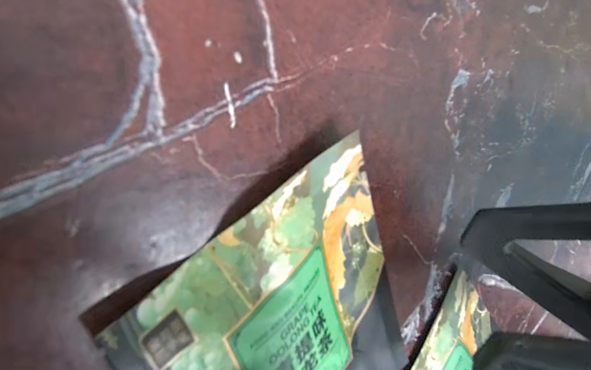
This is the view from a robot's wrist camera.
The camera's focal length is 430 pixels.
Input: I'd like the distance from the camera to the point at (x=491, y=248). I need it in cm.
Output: 16.0 cm from the camera.
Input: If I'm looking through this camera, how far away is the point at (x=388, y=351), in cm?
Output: The point at (x=388, y=351) sits about 15.7 cm away.
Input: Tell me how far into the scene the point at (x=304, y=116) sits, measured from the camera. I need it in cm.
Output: Somewhere near 11.4 cm.
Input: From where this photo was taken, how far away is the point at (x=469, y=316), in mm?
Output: Looks like 191 mm.
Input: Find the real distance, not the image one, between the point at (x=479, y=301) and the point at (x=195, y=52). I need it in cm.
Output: roughly 16.4 cm
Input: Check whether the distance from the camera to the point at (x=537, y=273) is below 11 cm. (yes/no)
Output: no
